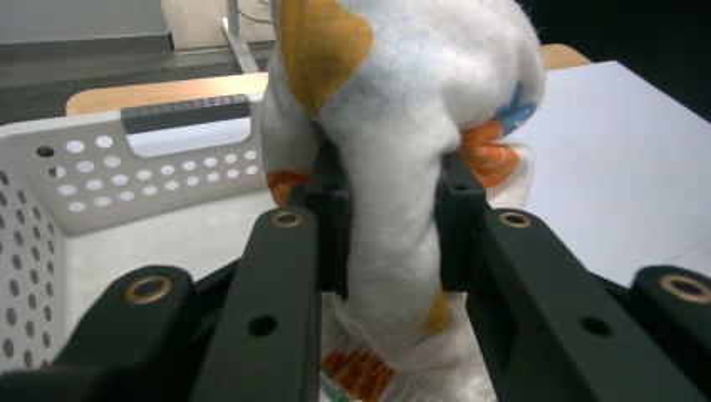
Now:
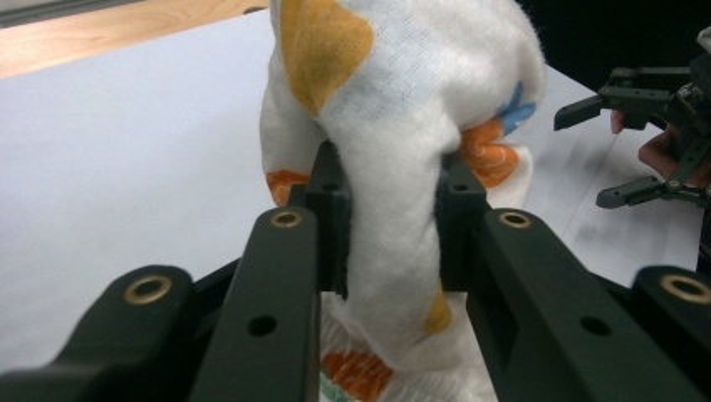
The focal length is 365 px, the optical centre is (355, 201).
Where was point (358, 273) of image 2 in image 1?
moved
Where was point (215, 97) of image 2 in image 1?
hidden
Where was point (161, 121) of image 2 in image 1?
hidden
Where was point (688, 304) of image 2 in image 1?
on the gripper
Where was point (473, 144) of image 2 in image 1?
moved
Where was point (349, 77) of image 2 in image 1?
moved
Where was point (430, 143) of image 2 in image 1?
moved
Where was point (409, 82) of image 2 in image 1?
moved
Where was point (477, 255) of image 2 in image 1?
on the gripper
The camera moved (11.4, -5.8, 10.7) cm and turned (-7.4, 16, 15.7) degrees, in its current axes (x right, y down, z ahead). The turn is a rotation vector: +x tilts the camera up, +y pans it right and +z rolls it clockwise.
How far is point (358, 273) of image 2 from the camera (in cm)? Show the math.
Match in image 1: it moved, so can't triangulate
Estimated depth ≈ 8.8 cm
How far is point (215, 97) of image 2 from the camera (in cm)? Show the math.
Match in image 1: hidden, so can't triangulate
Estimated depth ≈ 31.1 cm
